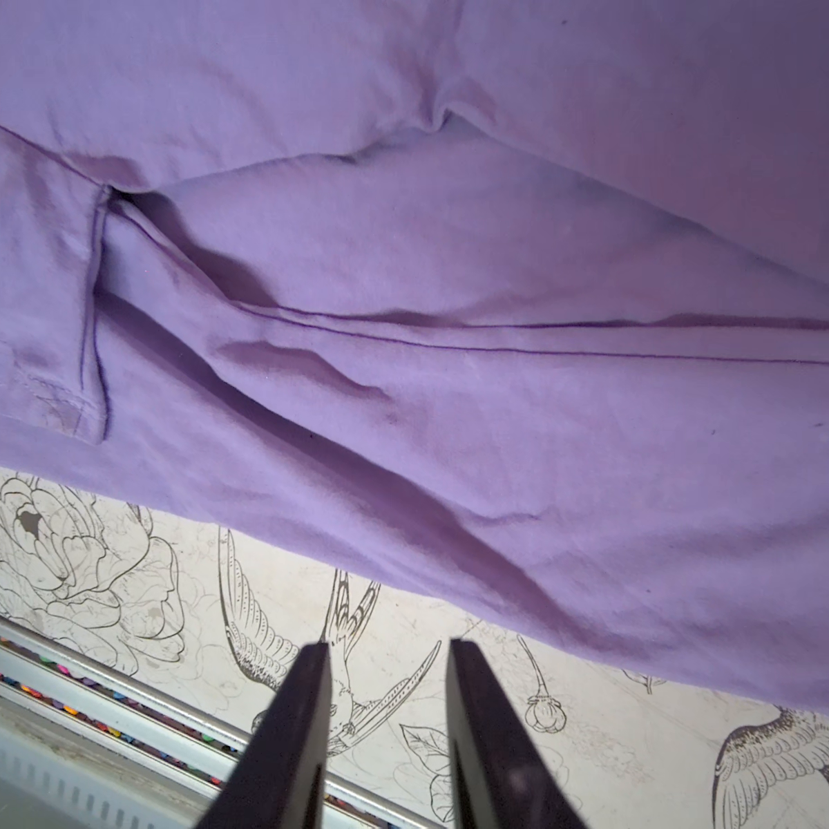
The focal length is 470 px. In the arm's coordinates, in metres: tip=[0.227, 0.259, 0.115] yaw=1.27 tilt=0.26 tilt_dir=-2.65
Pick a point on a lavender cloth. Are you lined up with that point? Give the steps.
Lavender cloth: pixel (511, 306)
Spot straight below the gripper: (437, 465)
Error right in the picture ≈ 0.025 m
Error up in the picture ≈ 0.061 m
Picture right, in the arm's axes = (cos(yaw), sin(yaw)) = (cos(1.27), sin(1.27)) = (0.296, 0.955)
Picture up, in the arm's axes = (-sin(yaw), cos(yaw)) = (-0.955, 0.296)
Move = error right × picture right + error up × picture up = 0.025 × (0.296, 0.955) + 0.061 × (-0.955, 0.296) = (-0.051, 0.042) m
Goal = tip + move = (0.227, 0.259) + (-0.051, 0.042) = (0.176, 0.301) m
Length of the move = √((-0.051)² + 0.042²) = 0.066 m
Lined up (within 0.02 m)? 0.066 ≥ 0.02, so no
